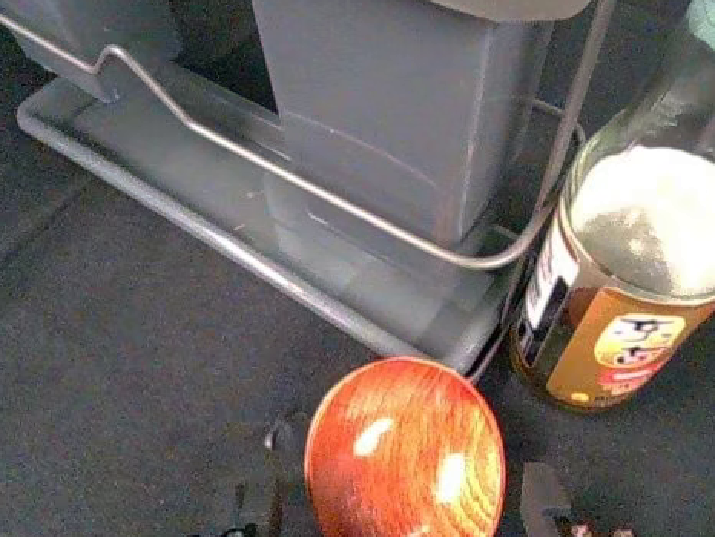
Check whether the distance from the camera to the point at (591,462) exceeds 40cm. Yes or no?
no
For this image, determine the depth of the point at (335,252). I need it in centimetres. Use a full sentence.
Seen from the camera, the point at (335,252) lies at a depth of 23.5cm.
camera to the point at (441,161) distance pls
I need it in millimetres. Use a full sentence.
In camera coordinates, the point at (441,161) has a depth of 141mm.
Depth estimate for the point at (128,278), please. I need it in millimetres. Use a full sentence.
The point at (128,278) sits 240mm from the camera.
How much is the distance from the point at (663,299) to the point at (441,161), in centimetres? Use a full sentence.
Between the point at (663,299) and the point at (441,161), the distance is 6.0cm.
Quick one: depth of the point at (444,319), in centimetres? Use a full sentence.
In camera coordinates, the point at (444,319) has a depth of 21.7cm.
